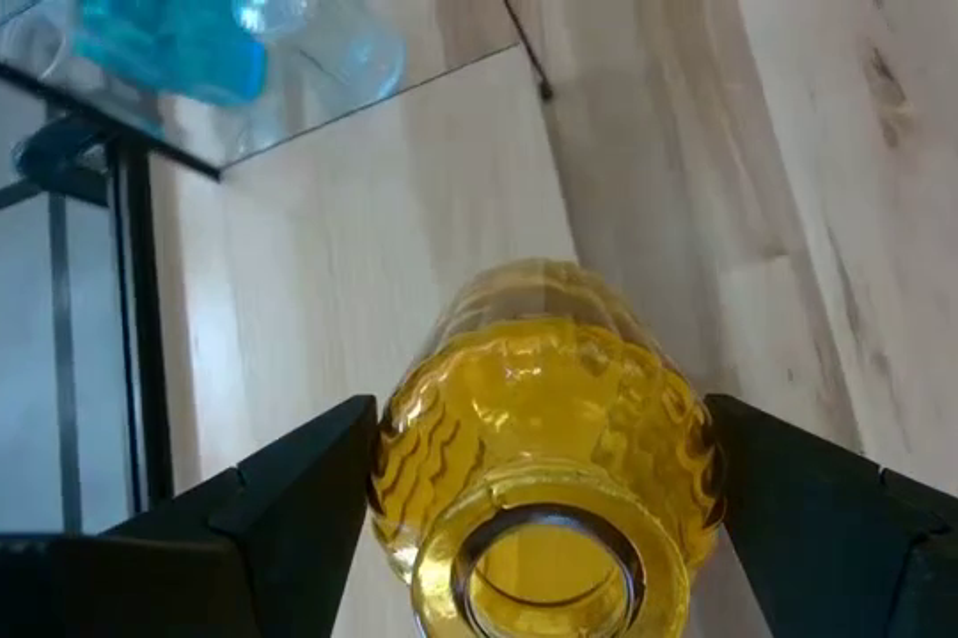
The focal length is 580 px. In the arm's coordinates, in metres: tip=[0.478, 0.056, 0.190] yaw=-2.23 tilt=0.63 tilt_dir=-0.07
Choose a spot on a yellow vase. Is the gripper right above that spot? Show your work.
Yellow vase: at (545, 488)
Spot straight below the gripper: (548, 423)
Error right in the picture ≈ 0.008 m
Error up in the picture ≈ -0.008 m
Picture right, in the arm's axes = (cos(yaw), sin(yaw)) = (cos(-2.23), sin(-2.23)) = (-0.612, -0.790)
Picture up, in the arm's axes = (-sin(yaw), cos(yaw)) = (0.790, -0.612)
Move = error right × picture right + error up × picture up = 0.008 × (-0.612, -0.790) + (-0.008) × (0.790, -0.612) = (-0.011, -0.001) m
Goal = tip + move = (0.478, 0.056) + (-0.011, -0.001) = (0.467, 0.055) m
Length of the move = √((-0.011)² + (-0.001)²) = 0.011 m
Lined up (within 0.02 m)? 0.011 < 0.02, so yes
